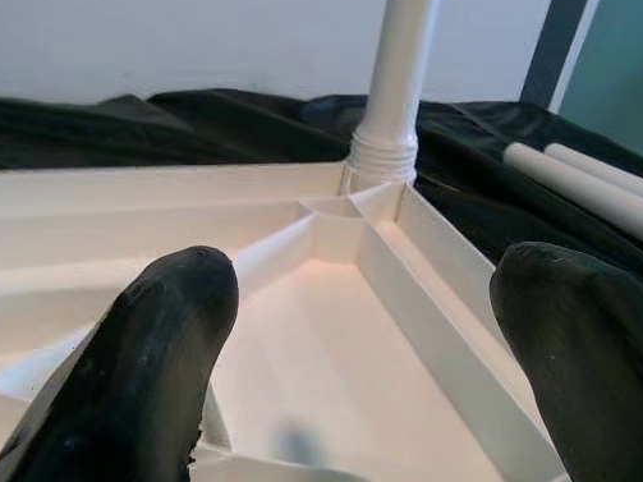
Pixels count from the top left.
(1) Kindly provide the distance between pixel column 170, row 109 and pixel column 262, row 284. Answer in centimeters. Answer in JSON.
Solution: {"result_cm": 30.3}
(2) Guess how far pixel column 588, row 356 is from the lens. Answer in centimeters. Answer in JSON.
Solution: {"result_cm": 7.1}
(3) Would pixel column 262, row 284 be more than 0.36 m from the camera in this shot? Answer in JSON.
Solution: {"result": false}
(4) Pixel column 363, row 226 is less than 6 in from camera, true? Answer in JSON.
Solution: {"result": false}
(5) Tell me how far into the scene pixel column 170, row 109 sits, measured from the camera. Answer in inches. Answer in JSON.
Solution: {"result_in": 20.2}
